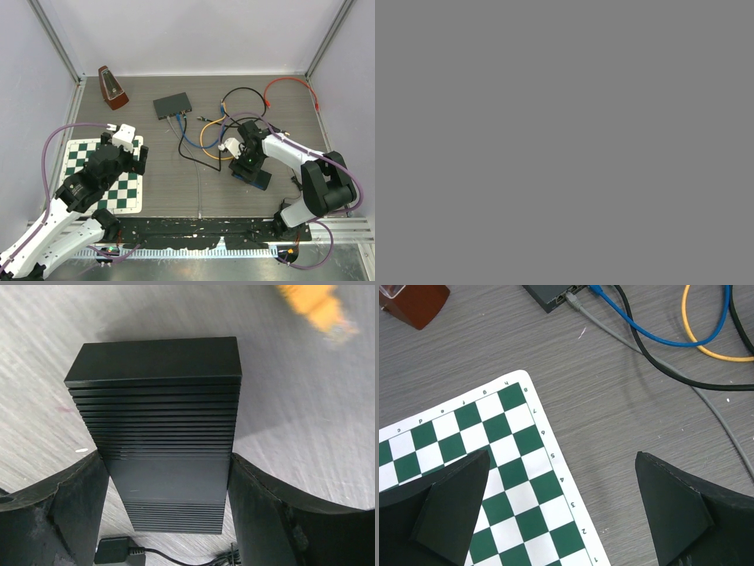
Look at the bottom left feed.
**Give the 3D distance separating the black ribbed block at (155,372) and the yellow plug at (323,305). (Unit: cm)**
7.1 centimetres

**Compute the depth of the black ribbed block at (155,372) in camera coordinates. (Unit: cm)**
9.5 centimetres

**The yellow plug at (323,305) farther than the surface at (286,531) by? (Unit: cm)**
3.5 centimetres

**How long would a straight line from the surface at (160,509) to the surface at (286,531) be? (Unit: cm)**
10.5 centimetres

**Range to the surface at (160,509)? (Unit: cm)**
16.0 centimetres

